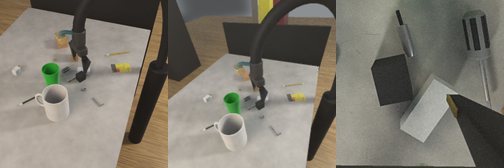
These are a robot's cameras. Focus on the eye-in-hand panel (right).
wrist-cam gripper alignment to the plug (m): right by 0.02 and up by 0.03
wrist-cam gripper alignment to the screwdriver (m): right by 0.08 and up by 0.02
remaining stroke from the jaw tips to the block at (392, 80) (m): 0.05
the screwdriver forward offset from the gripper tips along the gripper's pointing direction (m): 0.06
the plug forward offset from the gripper tips along the gripper's pointing direction (m): 0.07
